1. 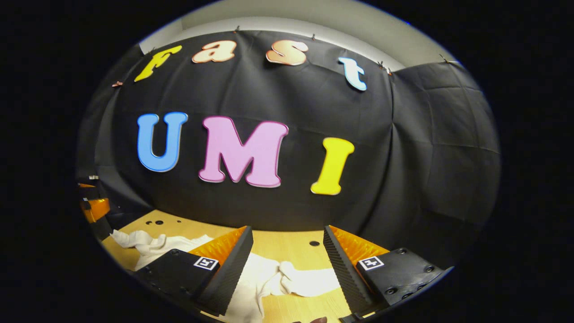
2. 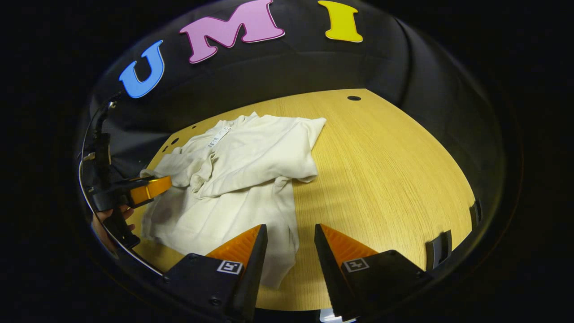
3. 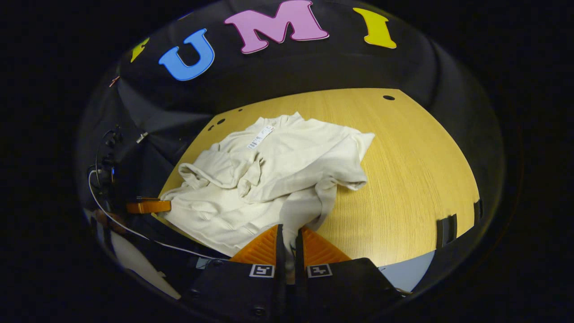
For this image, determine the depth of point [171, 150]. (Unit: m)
0.740 meters

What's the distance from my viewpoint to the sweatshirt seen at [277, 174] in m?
0.341 meters

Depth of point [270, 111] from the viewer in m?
0.595 meters

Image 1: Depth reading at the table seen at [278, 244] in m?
0.601 meters

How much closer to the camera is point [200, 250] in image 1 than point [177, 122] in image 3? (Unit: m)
0.521 meters

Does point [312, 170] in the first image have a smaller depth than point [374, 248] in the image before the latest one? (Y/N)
N

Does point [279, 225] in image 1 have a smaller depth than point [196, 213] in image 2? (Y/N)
N

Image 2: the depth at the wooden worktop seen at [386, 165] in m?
0.235 meters

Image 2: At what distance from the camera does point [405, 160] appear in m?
0.230 meters

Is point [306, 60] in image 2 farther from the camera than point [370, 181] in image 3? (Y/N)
Y

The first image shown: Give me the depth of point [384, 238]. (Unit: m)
0.610 meters

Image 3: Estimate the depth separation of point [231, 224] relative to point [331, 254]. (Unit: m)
0.183 meters

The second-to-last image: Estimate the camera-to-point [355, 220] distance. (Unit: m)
0.182 meters

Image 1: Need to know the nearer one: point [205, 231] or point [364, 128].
point [205, 231]

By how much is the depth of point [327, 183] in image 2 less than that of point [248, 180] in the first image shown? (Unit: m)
0.368 meters

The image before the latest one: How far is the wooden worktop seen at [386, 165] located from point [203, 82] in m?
0.690 meters

